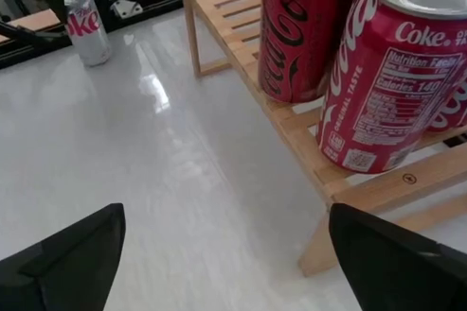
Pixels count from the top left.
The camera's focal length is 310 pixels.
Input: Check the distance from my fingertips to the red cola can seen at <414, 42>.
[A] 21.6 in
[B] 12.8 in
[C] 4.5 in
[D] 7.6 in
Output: [C] 4.5 in
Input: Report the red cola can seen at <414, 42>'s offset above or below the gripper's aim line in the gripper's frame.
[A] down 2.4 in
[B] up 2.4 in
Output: [B] up 2.4 in
